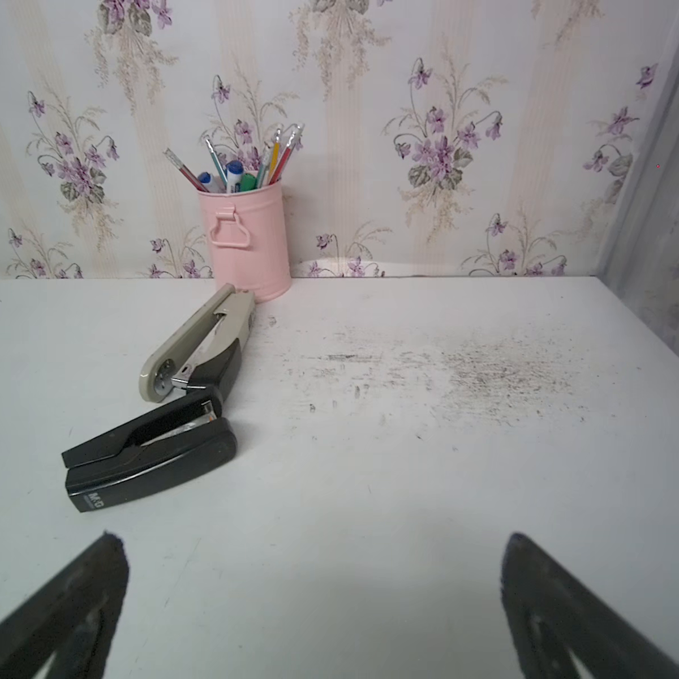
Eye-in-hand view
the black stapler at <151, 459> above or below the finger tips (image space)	above
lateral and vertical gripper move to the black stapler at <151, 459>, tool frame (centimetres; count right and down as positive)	(-9, 8)
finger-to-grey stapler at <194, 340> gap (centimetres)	26
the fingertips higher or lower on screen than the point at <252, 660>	higher
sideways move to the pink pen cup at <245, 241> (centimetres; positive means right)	-6
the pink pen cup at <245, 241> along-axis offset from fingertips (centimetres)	35
